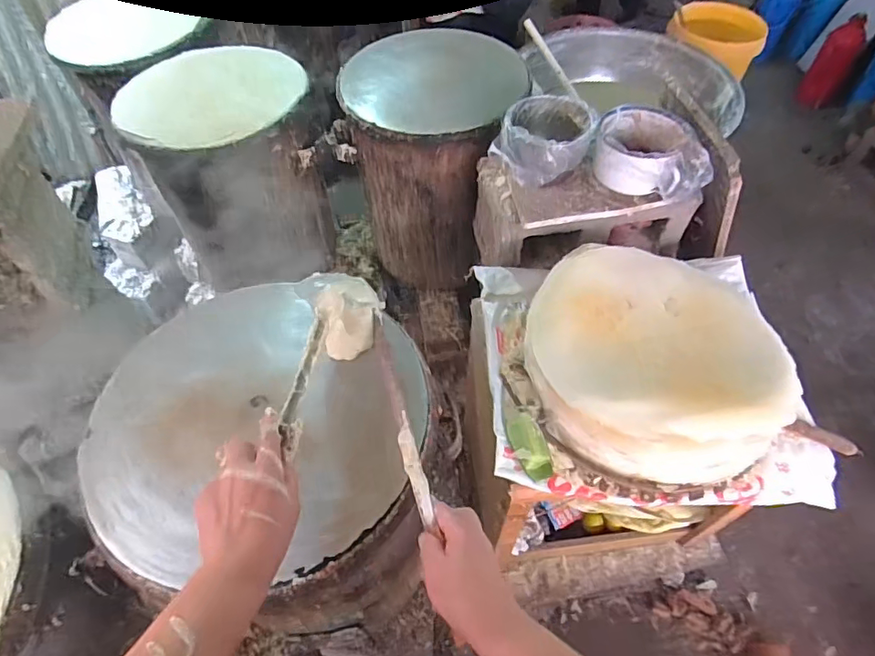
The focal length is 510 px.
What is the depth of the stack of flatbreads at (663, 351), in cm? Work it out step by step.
Edge pixels: (526, 368), (796, 368)
Actual size ≈ 41.1 cm
Size in pixels = 796 − 526 = 270 px
Distance from the camera = focal length × actual size / size in pixels = 510 × 41.1 / 270 = 77.6 cm
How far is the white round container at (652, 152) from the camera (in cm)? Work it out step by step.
Edge pixels: (592, 154), (709, 154)
Actual size ≈ 21.0 cm
Size in pixels = 709 − 592 = 117 px
Distance from the camera = focal length × actual size / size in pixels = 510 × 21.0 / 117 = 91.5 cm
